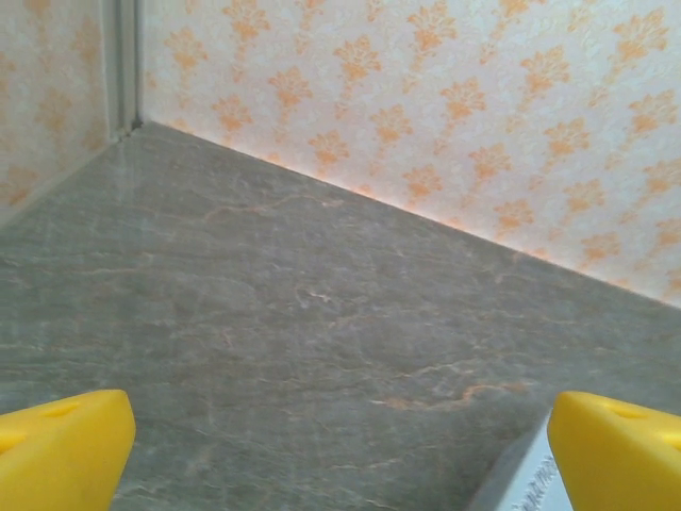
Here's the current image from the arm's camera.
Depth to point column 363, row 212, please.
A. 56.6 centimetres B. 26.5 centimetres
A
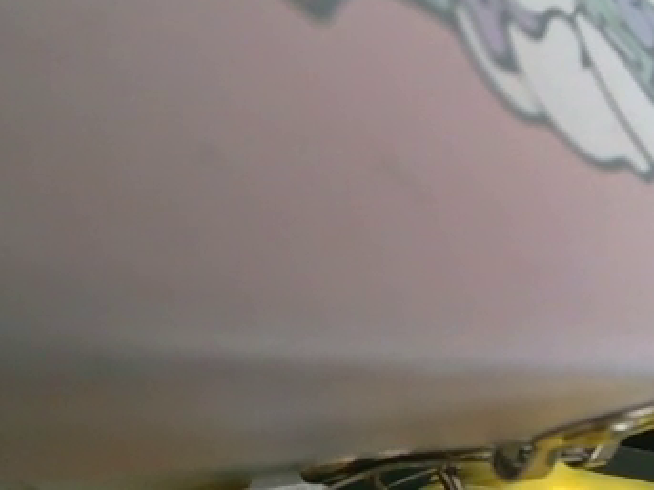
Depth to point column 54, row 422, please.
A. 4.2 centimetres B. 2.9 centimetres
A
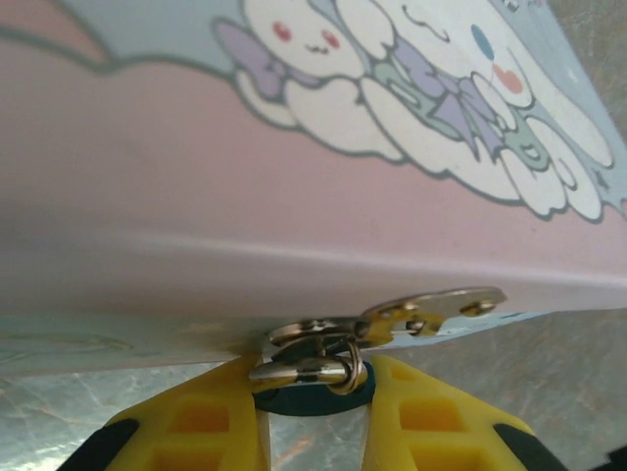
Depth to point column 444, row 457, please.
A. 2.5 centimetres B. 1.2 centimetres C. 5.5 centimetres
C
